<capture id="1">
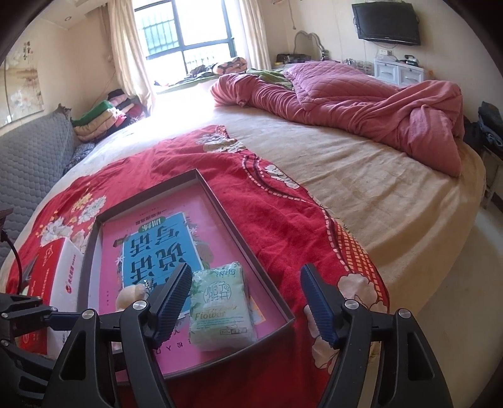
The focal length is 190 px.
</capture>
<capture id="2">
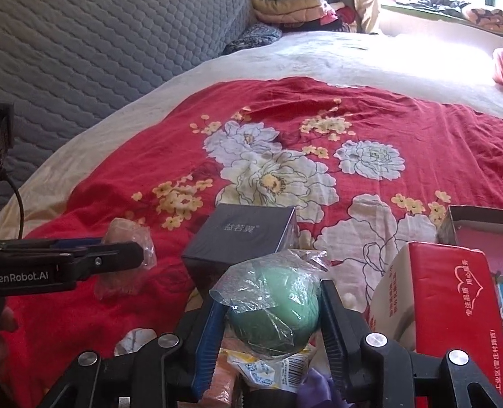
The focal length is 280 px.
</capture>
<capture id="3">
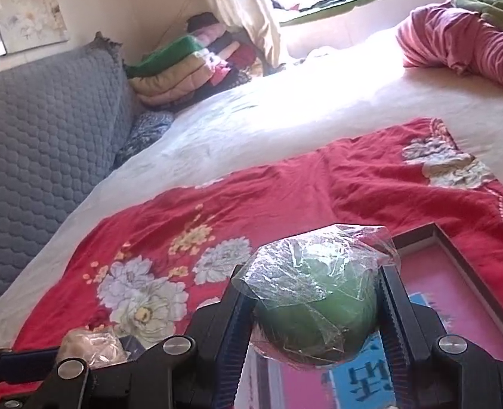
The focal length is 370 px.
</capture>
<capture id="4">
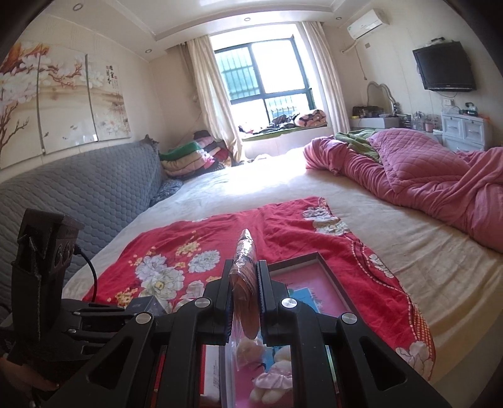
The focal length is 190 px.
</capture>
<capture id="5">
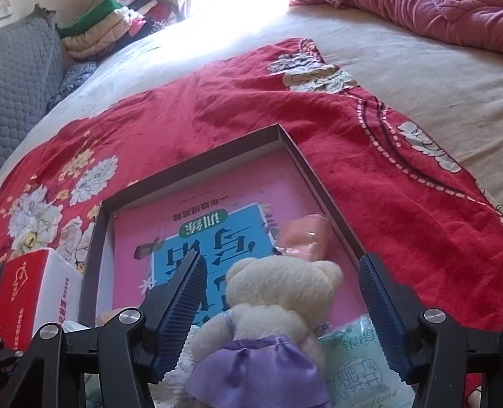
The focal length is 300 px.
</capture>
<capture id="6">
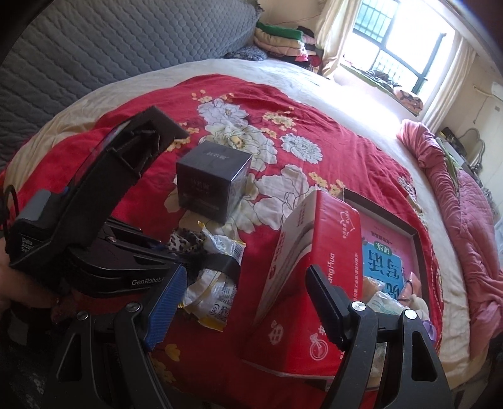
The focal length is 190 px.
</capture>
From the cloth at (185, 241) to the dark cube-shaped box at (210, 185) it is 7.0 cm.
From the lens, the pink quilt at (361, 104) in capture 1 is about 42.2 cm away.
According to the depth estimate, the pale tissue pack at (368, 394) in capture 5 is 11.6 cm from the camera.
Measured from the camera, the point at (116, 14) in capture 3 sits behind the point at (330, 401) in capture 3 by 212.9 cm.
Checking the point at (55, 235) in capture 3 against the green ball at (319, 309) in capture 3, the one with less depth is the green ball at (319, 309) in capture 3.
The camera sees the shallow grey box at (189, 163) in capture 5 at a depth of 31.7 cm.
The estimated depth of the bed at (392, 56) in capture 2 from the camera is 90.6 cm.
